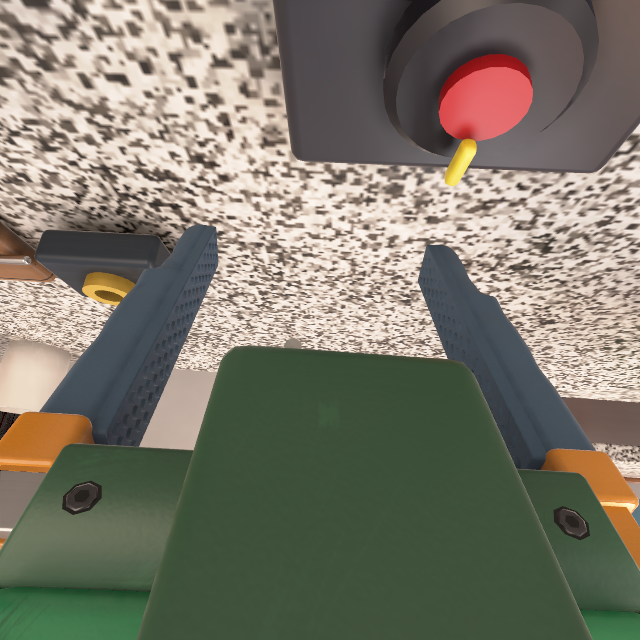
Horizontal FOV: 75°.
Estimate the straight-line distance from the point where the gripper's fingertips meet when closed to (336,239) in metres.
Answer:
0.134

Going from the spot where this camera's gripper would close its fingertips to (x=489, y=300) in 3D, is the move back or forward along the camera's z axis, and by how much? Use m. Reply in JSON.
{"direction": "back", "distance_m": 0.037}

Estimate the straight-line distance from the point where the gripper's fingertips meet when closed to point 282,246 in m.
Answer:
0.150

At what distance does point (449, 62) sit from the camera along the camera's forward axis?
0.387ft

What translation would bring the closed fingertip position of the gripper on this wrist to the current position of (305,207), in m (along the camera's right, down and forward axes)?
(-0.010, -0.045, 0.099)

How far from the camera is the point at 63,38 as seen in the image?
17.4 centimetres

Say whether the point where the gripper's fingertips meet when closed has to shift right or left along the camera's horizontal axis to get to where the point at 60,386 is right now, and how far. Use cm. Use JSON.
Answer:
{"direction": "left", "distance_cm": 5.3}

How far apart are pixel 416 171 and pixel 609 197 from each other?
0.111 m

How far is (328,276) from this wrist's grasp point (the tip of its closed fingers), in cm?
18.3

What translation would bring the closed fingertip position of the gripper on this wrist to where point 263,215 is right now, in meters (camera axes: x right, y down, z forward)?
(-0.038, -0.043, 0.110)

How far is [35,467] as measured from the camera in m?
0.068

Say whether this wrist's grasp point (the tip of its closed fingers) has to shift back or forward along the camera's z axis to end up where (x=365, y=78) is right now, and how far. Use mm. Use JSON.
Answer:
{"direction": "back", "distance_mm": 27}

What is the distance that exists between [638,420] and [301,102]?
168.3 cm

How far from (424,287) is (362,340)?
33.0 cm

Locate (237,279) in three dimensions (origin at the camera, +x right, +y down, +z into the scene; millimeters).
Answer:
(-72, -36, 368)

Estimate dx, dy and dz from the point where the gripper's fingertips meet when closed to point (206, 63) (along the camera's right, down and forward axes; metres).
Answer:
(-0.049, -0.083, 0.012)

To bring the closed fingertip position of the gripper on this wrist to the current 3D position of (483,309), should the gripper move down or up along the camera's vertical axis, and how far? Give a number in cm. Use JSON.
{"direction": "down", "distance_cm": 2.3}

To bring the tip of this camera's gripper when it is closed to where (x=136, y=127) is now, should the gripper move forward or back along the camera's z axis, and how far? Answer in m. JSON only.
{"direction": "forward", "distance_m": 0.049}

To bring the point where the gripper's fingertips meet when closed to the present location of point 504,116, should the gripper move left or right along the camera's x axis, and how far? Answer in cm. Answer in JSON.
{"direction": "right", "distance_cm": 5.6}

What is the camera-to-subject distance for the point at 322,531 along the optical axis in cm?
3.3
